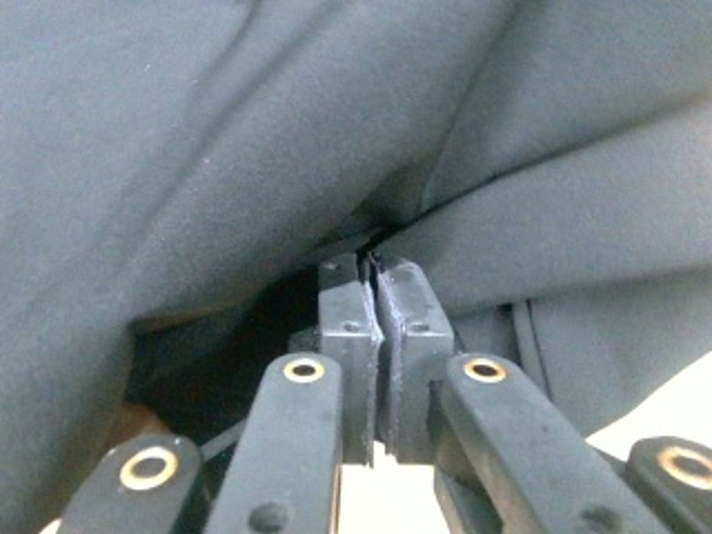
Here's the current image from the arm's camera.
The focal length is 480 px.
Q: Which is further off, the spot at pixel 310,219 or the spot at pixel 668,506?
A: The spot at pixel 310,219.
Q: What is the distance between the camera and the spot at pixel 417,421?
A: 0.085 meters.
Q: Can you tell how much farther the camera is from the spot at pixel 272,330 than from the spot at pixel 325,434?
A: 0.056 meters.
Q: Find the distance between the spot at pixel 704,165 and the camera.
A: 0.135 meters.
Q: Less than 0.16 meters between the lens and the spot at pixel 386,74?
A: Yes.
